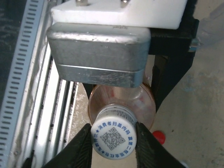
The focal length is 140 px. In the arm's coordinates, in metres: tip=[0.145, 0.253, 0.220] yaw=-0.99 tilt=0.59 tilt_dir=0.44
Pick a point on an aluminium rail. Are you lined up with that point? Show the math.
Aluminium rail: at (35, 88)
Going straight down, the gripper lands at: (114, 129)
Error right in the picture ≈ -0.158 m
Error up in the picture ≈ 0.042 m
Picture right, in the arm's axes = (cos(yaw), sin(yaw)) = (cos(-0.99), sin(-0.99)) = (0.549, -0.836)
Picture up, in the arm's axes = (-sin(yaw), cos(yaw)) = (0.836, 0.549)
Move = error right × picture right + error up × picture up = -0.158 × (0.549, -0.836) + 0.042 × (0.836, 0.549) = (-0.052, 0.155) m
New position = tip + move = (0.145, 0.253) + (-0.052, 0.155) = (0.093, 0.408) m
Distance to move = √((-0.052)² + 0.155²) = 0.163 m
Lined up (within 0.02 m)? 0.163 ≥ 0.02, so no
